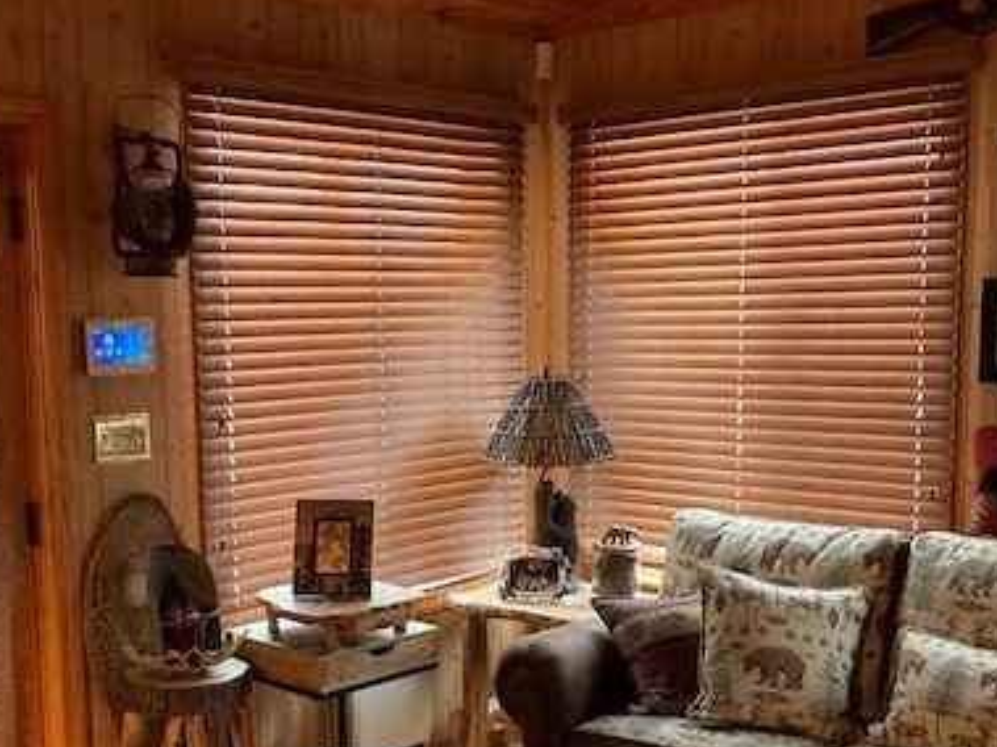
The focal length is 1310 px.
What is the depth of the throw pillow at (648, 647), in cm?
353.3
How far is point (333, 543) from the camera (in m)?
3.764
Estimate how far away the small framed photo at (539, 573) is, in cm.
413.7
